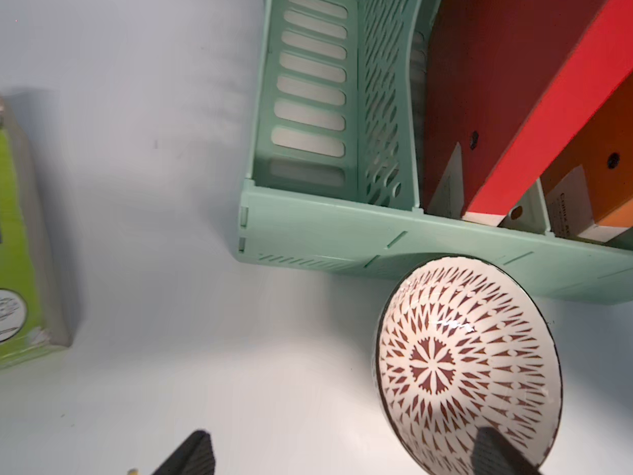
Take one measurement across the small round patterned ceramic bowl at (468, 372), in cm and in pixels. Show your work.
True size ≈ 10.9 cm
Edge pixels: (383, 404), (551, 336)
Size in pixels = √((551 − 383)² + (404 − 336)²) = 181 px
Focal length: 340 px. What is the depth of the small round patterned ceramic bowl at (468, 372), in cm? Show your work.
Depth = focal length × true size ÷ size in pixels = 340 × 10.9 ÷ 181 = 20.5 cm
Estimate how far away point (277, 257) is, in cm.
20.8
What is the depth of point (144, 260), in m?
0.203
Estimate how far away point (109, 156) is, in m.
0.216
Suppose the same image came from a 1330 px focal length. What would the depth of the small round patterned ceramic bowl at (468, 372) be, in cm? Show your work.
Depth = focal length × true size ÷ size in pixels = 1330 × 10.9 ÷ 181 = 80.1 cm
